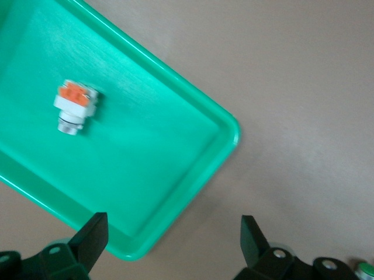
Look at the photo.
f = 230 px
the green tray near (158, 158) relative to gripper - 1 inch left, 1 inch up and 6 inches forward.
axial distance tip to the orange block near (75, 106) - 4 inches.
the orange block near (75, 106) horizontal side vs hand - Left.
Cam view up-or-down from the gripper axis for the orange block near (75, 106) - Up.
